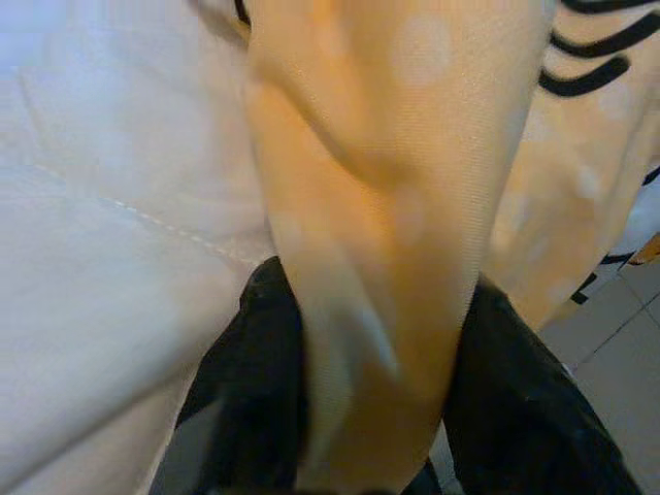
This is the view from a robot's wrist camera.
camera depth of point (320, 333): 7.1 cm
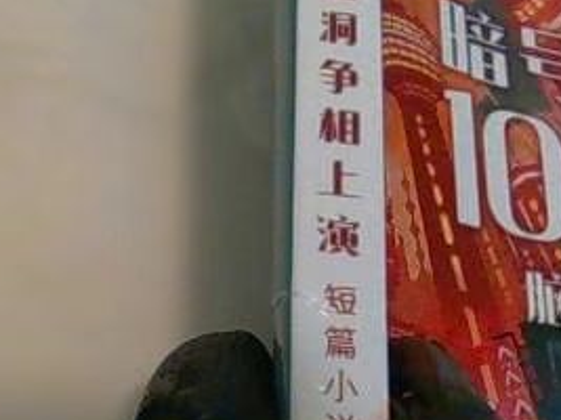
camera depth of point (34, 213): 12.4 cm
